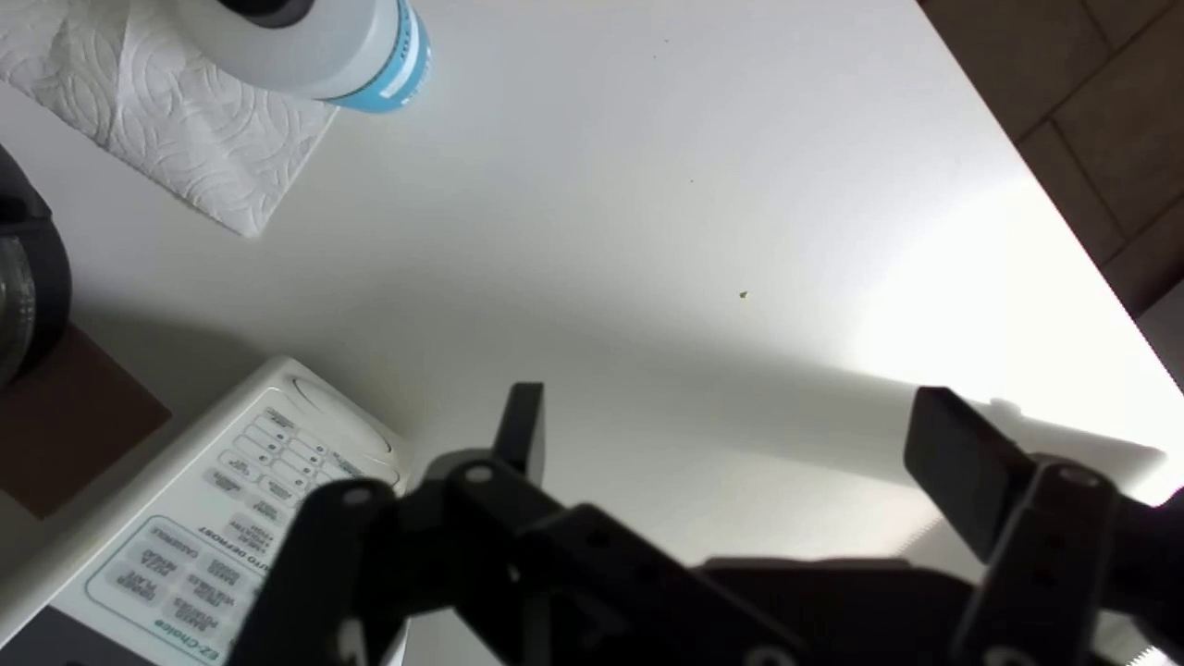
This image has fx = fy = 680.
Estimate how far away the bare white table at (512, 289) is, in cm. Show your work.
Real size ≈ 64.9 cm
Opposite edges: (75, 289), (1108, 289)
Size in the image = 1108 - 75 = 1033 px
Depth = focal length * real size / size in the image = 680 * 64.9 / 1033 = 42.7 cm
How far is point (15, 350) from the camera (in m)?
0.349
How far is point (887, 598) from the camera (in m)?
0.090
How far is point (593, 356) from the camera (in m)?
0.435
